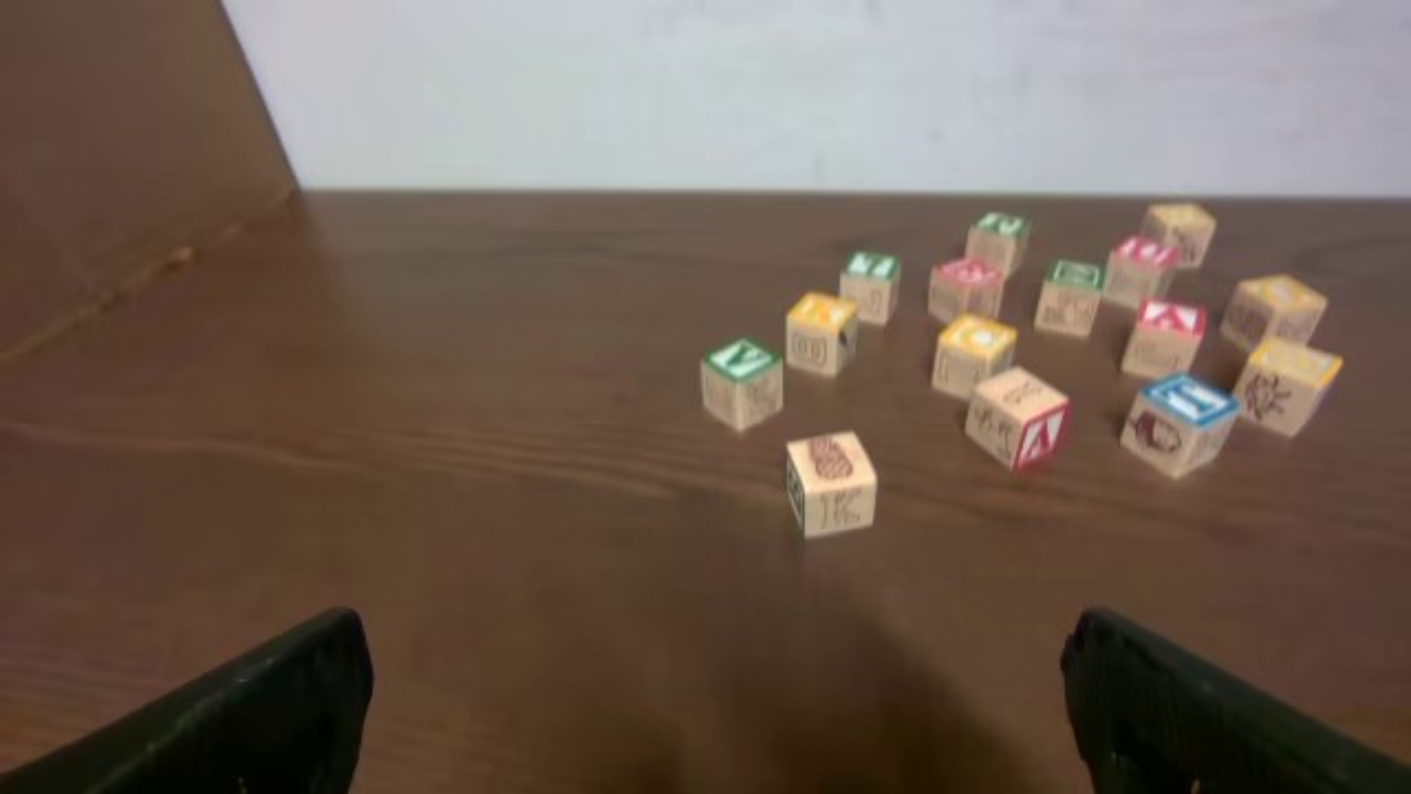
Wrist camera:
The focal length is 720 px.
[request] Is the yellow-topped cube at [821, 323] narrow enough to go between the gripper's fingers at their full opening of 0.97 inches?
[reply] No.
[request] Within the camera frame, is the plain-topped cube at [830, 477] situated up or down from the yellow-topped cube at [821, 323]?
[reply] Down.
